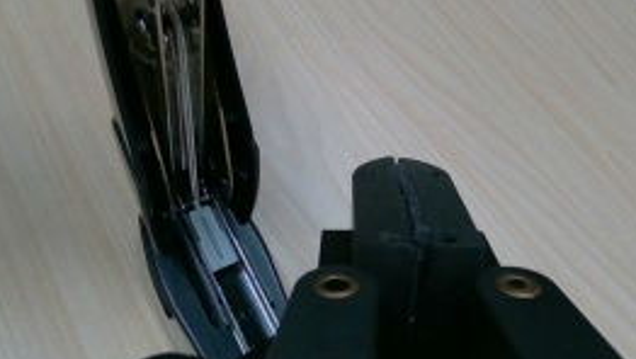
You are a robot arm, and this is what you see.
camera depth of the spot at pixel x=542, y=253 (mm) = 293
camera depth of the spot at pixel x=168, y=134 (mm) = 198
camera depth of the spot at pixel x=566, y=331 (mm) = 62
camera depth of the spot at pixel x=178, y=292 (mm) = 238
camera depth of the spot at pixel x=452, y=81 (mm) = 348
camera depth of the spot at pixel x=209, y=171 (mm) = 220
